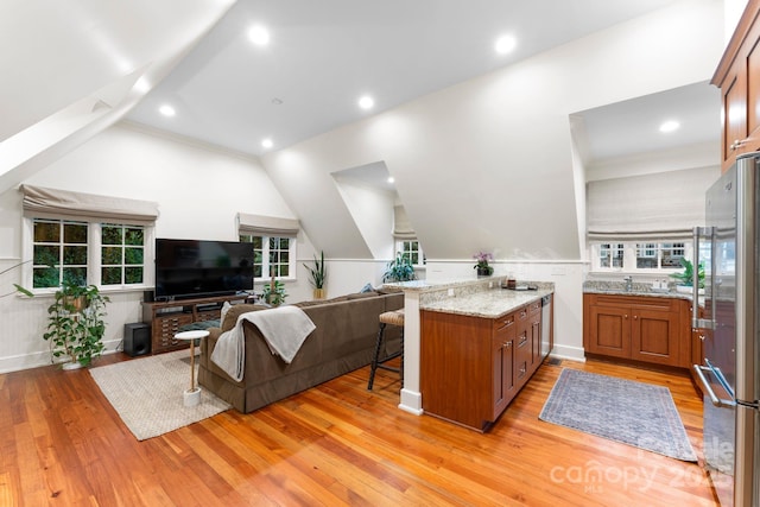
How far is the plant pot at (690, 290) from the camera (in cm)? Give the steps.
Edge pixels: (676, 289), (705, 293)
Actual span ≈ 34.4 cm
Span in pixels = √((705 - 676)² + (293 - 289)²) = 29 px
Focal length ≈ 320 px
Depth = focal length · actual span / span in pixels = 320 · 34.4 / 29 = 379.6 cm
